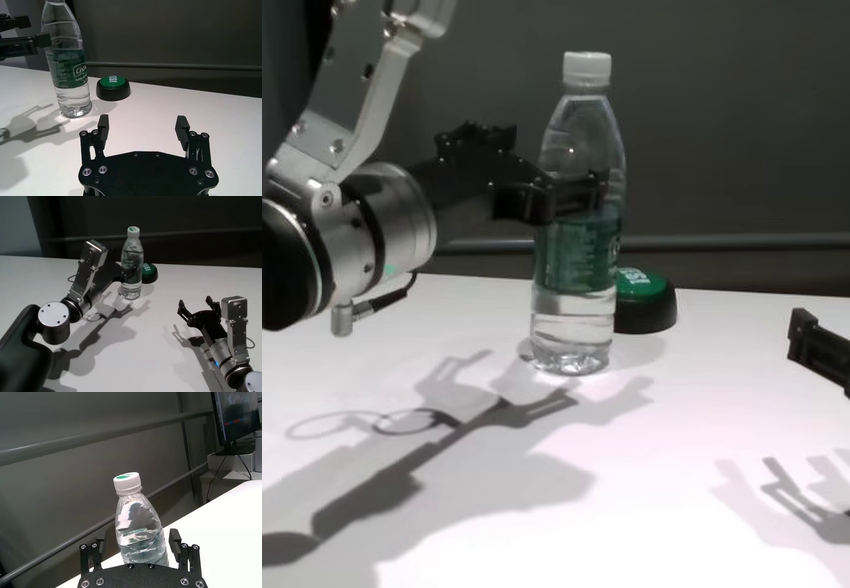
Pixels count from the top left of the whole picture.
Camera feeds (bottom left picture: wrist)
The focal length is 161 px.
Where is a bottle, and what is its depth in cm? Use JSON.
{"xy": [138, 527], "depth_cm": 17.8}
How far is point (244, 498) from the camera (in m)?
0.504
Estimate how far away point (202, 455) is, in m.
1.322
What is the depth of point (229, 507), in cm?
47.1
